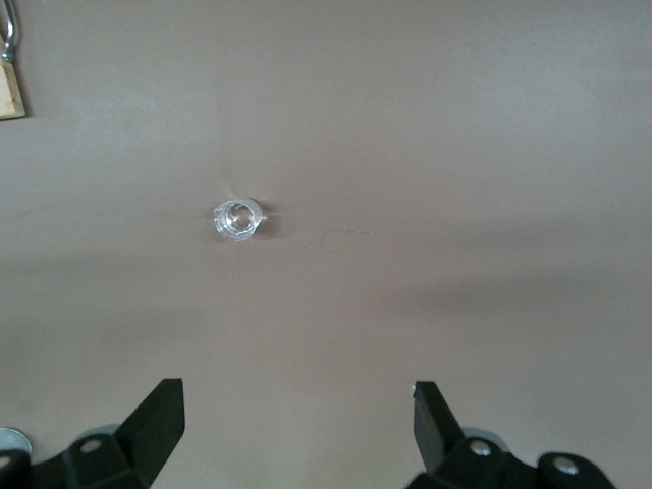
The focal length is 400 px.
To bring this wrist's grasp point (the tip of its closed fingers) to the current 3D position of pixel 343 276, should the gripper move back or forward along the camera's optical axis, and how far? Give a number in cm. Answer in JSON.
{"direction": "forward", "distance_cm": 37.2}

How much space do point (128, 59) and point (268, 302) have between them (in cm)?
35.0

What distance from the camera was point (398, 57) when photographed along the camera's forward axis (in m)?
0.47

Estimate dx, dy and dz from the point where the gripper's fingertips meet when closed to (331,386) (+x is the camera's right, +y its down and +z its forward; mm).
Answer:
(15, 145, 411)

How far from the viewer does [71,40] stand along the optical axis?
470mm

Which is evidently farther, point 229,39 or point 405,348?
point 405,348

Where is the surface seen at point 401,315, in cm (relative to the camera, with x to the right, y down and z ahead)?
(10.2, 9.6, 54.9)

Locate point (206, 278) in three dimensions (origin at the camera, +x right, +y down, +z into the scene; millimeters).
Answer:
(-167, 44, 537)

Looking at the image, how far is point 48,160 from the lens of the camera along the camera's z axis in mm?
501

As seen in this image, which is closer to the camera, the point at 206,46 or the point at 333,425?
the point at 206,46

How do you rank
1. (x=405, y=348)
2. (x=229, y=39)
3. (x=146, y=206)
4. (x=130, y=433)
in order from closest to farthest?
(x=130, y=433)
(x=229, y=39)
(x=146, y=206)
(x=405, y=348)

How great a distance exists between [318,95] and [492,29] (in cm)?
22.2

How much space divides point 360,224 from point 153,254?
0.28 metres

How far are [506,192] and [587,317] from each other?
0.721 ft

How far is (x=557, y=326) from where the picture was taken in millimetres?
554

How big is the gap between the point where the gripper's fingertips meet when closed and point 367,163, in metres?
0.38

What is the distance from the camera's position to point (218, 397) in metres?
0.58

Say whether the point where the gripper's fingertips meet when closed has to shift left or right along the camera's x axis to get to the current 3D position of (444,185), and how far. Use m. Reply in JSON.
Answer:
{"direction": "right", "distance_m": 0.160}

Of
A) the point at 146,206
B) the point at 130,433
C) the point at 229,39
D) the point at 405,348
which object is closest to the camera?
the point at 130,433

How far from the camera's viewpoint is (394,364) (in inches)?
22.29

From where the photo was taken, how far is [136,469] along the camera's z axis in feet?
0.36

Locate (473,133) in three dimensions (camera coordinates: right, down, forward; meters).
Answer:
(0.182, -0.141, 0.494)

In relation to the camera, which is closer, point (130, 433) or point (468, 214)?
point (130, 433)

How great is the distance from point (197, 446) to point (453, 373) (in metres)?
0.40

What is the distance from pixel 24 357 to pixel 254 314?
0.34m

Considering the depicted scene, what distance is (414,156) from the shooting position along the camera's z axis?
0.50m

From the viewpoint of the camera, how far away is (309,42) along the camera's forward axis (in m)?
0.47
